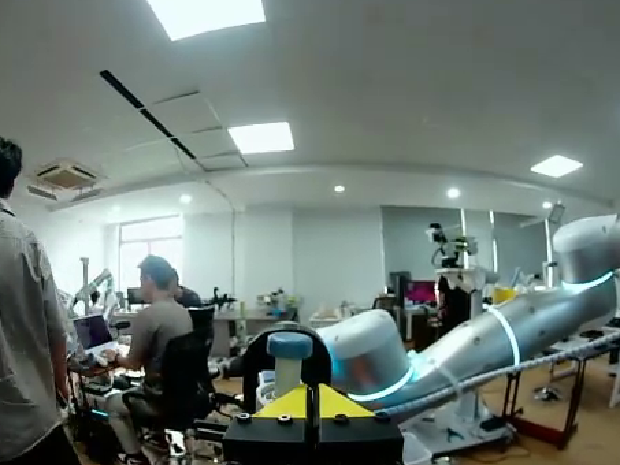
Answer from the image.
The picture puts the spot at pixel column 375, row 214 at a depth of 5.14 m.
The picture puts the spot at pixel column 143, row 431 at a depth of 1.56 m.
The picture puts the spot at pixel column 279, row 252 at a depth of 4.89 m.
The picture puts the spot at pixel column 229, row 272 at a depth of 4.84 m.
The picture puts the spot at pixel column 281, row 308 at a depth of 3.58 m.
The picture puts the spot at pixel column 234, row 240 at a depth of 4.96 m.
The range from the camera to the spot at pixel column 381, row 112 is 2.44 m.
